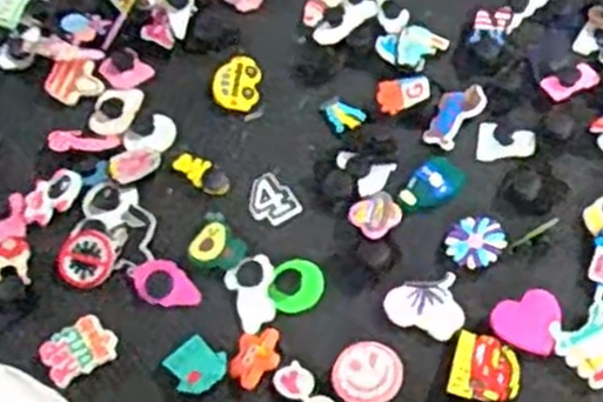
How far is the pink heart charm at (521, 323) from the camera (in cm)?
35.5
